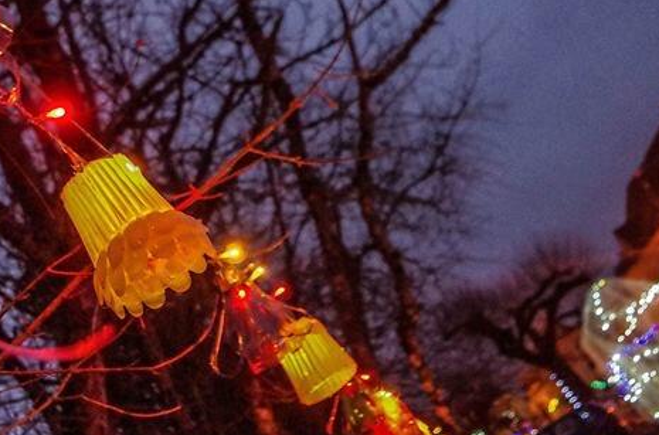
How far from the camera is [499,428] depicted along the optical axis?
40099mm

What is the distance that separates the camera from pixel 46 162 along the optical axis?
23.7 ft

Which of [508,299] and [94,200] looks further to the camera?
[508,299]

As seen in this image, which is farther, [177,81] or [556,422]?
[556,422]

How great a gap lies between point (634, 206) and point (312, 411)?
124 ft

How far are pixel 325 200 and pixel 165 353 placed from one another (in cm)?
241

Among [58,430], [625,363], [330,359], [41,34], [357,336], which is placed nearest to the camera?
[330,359]

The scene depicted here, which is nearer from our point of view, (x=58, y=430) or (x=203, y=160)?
(x=58, y=430)

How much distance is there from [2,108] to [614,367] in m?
14.2

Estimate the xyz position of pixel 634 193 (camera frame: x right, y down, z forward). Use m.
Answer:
(14.75, -1.28, 43.92)

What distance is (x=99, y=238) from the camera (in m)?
2.16

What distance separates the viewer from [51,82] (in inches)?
289

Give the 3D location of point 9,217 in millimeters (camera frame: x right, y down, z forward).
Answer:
(-2247, 2, 5991)

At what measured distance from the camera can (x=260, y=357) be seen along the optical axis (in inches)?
162

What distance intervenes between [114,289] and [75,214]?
32 cm

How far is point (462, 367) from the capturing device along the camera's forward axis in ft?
133

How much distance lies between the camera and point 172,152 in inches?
361

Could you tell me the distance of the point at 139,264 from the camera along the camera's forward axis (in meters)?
2.06

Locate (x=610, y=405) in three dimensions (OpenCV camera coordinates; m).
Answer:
(6.15, 4.10, 20.39)

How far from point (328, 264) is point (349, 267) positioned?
2273 mm

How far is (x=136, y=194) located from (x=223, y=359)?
20.6ft

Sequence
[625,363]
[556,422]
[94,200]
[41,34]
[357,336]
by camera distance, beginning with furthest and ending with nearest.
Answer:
[556,422], [625,363], [357,336], [41,34], [94,200]

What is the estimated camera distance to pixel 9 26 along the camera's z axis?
77.0 inches
